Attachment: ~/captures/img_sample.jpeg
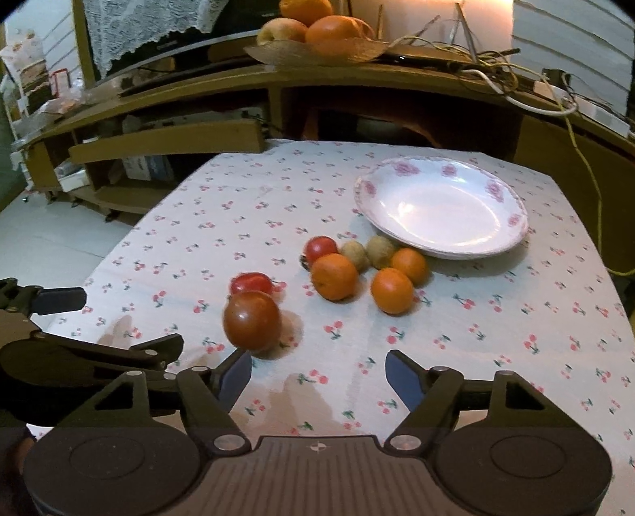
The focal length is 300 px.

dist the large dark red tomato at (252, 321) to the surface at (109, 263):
223 millimetres
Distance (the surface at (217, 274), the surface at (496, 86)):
449 millimetres
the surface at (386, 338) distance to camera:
203 millimetres
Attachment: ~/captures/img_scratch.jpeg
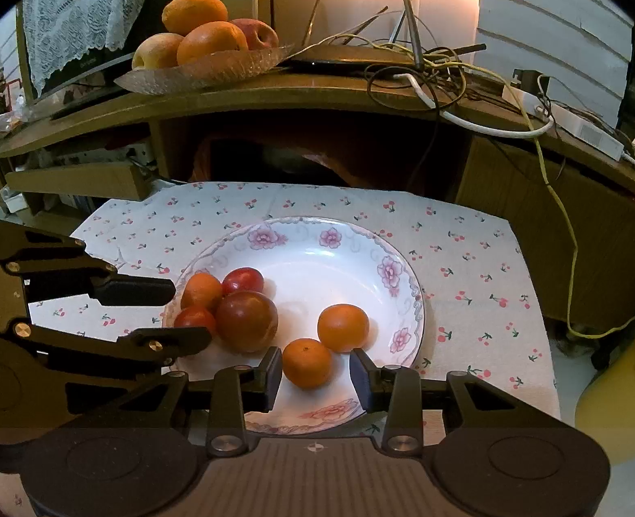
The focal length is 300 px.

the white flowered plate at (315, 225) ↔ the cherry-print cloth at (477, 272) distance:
155 millimetres
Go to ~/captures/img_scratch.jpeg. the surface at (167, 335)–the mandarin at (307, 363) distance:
80 millimetres
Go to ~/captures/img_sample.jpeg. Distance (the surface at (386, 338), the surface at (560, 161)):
435 millimetres
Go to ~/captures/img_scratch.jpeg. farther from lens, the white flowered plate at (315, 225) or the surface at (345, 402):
the white flowered plate at (315, 225)
